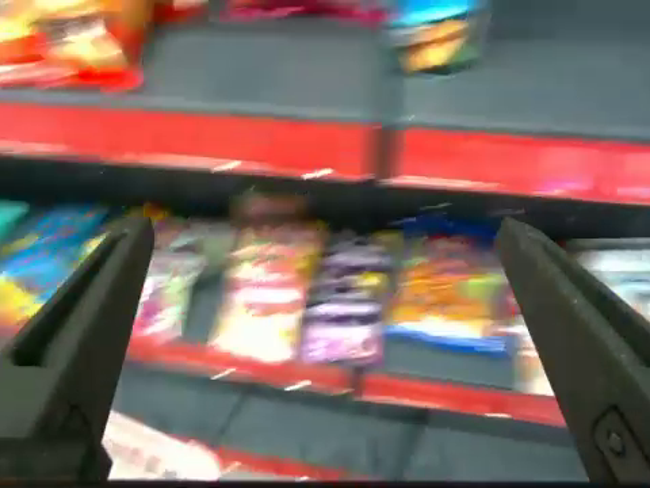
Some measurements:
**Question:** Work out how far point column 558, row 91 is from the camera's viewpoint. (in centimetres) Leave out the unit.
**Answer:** 35.1

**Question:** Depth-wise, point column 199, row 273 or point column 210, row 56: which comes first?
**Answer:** point column 210, row 56

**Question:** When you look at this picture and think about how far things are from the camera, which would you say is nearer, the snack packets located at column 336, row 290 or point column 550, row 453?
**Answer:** snack packets located at column 336, row 290

